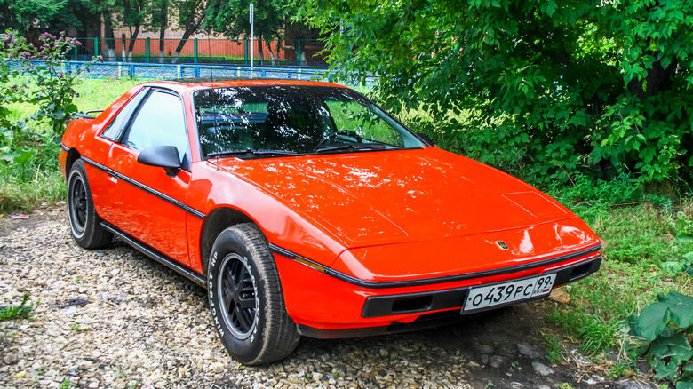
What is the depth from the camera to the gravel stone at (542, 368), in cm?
304.3
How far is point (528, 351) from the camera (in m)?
3.219
